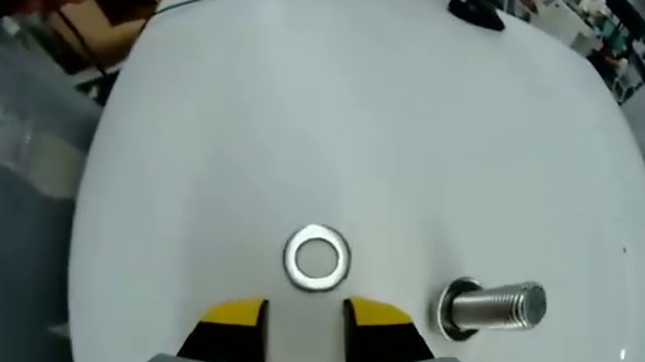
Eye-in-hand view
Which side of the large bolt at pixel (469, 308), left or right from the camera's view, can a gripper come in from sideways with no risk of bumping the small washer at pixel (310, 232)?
right
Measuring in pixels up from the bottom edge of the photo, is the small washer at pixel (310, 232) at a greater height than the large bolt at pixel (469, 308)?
yes
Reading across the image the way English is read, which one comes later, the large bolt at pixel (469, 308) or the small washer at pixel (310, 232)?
the large bolt
